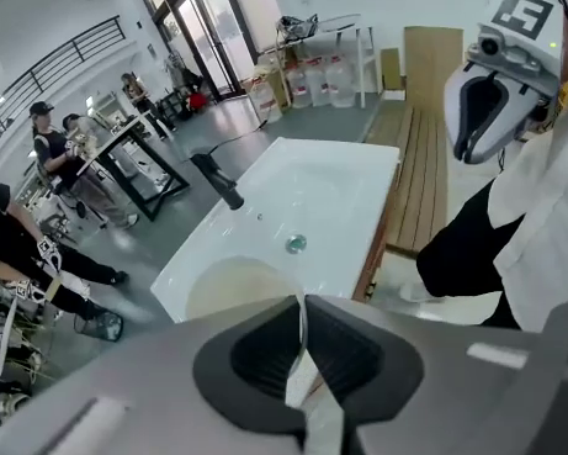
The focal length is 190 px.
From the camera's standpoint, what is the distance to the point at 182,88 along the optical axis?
10.558 ft

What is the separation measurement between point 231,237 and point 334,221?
0.241 m

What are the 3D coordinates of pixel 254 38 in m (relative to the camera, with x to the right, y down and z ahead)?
(-0.577, -3.034, 2.156)

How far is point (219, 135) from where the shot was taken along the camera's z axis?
2239 mm

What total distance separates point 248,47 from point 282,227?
3.598m

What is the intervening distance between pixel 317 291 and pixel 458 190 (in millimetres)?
1451

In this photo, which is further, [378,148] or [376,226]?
[378,148]

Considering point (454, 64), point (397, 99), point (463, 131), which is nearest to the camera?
point (463, 131)

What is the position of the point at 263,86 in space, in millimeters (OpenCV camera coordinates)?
(-259, -1497, 1677)

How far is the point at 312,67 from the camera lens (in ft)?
5.014

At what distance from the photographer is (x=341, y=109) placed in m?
1.662

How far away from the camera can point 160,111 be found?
12.353ft

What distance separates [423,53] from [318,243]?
2.374 metres

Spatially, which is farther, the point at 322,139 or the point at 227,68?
the point at 227,68

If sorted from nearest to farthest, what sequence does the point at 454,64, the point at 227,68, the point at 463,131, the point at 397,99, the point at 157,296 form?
the point at 463,131
the point at 157,296
the point at 454,64
the point at 397,99
the point at 227,68

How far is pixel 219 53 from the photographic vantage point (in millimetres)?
2603

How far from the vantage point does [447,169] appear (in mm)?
1124

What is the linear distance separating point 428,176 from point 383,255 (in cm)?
70.2

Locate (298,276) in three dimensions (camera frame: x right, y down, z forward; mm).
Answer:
(26, 91, 338)

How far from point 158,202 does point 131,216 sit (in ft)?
1.390

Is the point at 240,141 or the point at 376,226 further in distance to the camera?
the point at 240,141

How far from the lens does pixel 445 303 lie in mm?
761

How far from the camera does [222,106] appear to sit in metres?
3.112
